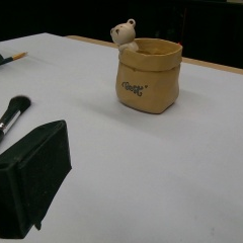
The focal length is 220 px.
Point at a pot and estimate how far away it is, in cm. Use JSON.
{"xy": [150, 82], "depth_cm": 26.0}
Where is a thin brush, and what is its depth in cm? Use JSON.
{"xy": [7, 60], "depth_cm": 43.9}
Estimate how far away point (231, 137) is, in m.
0.248
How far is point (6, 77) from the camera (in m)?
0.379
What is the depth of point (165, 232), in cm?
15.4
